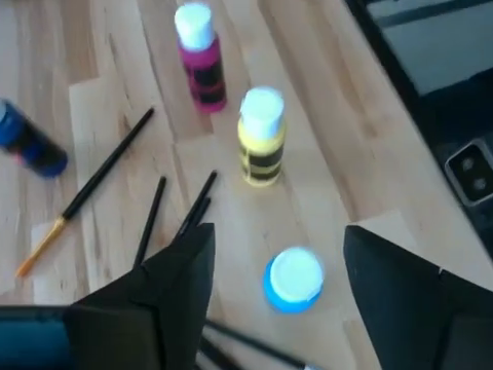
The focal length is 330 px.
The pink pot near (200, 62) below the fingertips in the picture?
No.

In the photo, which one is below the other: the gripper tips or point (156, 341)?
In the photo, point (156, 341) is below the gripper tips.

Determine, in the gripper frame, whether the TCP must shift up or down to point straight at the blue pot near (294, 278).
It's down in the gripper's frame.

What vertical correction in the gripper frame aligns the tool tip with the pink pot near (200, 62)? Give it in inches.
It's 2.3 in up in the gripper's frame.

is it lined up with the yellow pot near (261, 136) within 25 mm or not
yes

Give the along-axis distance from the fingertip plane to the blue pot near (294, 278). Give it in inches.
It's 1.8 in.

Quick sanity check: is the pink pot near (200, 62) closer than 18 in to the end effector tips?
yes

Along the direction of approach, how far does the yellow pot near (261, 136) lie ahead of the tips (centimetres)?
The yellow pot near (261, 136): 11.9 cm.

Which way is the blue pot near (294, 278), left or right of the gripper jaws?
Looks like right.

